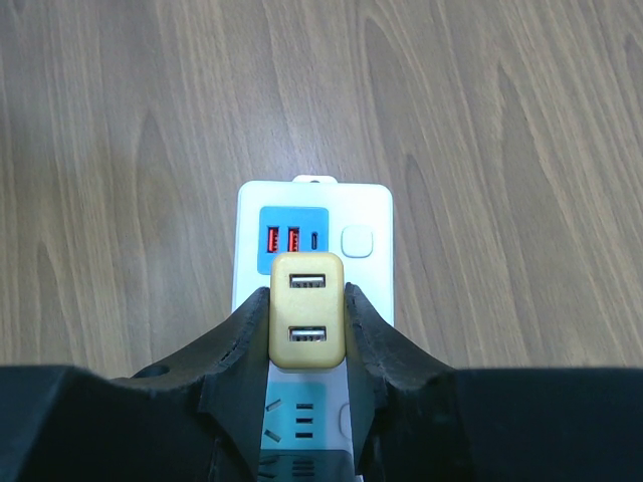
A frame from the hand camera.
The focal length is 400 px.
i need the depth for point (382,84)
24.5 centimetres
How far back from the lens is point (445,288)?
22.4 centimetres
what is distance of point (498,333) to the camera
22.1 centimetres
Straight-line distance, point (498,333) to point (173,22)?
27.1 centimetres
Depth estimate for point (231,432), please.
7.2 centimetres
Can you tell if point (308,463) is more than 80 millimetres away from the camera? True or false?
true
